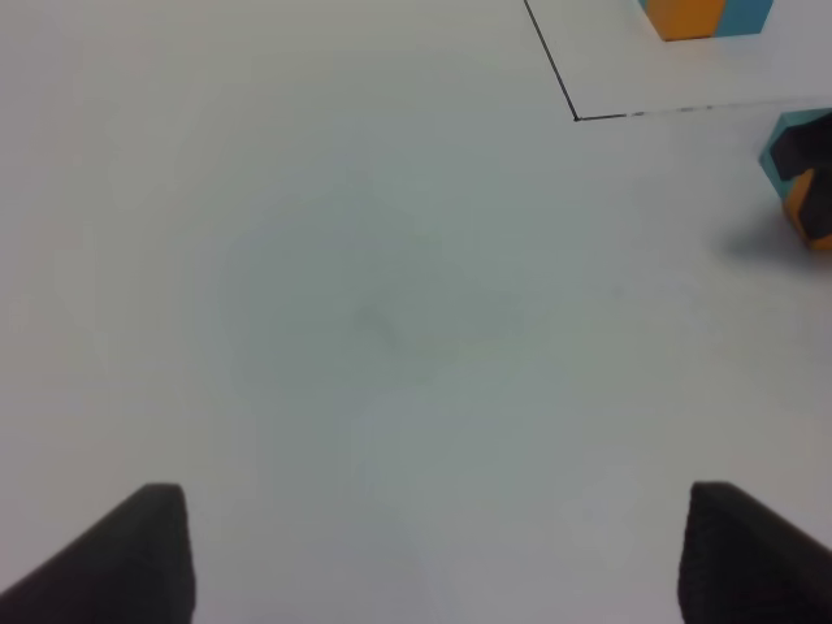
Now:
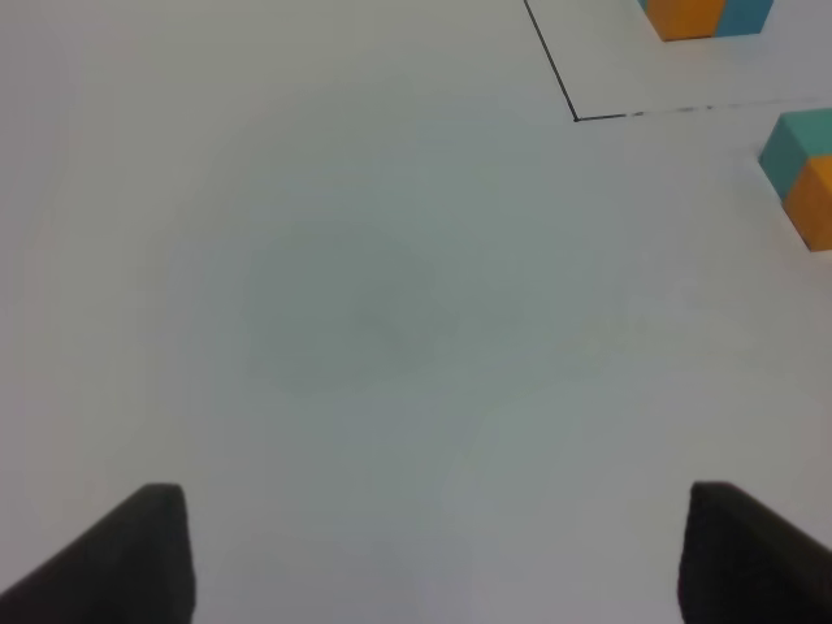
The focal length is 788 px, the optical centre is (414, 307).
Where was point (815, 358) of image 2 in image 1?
[814, 357]
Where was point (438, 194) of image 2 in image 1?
[438, 194]
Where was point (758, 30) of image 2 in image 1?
[758, 30]
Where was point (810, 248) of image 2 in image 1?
[808, 247]
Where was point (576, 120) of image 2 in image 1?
[576, 119]
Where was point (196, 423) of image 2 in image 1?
[197, 422]
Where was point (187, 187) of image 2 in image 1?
[188, 187]
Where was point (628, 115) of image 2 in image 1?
[628, 115]
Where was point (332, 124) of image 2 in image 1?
[332, 124]
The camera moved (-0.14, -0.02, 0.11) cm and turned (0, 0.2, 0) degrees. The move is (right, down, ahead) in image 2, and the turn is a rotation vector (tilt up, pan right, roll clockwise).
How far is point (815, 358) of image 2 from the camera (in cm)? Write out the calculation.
In image 1: (814, 357)
Lens distortion: small
With the camera's turn undone = (814, 357) rotated by (0, -0.2, 0) degrees = (811, 357)
Shift in x = 811 - 815 = -4 px, too small to triangulate
Depth by eye: about 42.2 cm
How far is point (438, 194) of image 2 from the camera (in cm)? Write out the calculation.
In image 1: (438, 194)
Lens distortion: small
With the camera's turn undone = (438, 194) rotated by (0, -0.2, 0) degrees = (435, 194)
Shift in x = 435 - 438 = -3 px, too small to triangulate
Depth by eye: about 49.3 cm
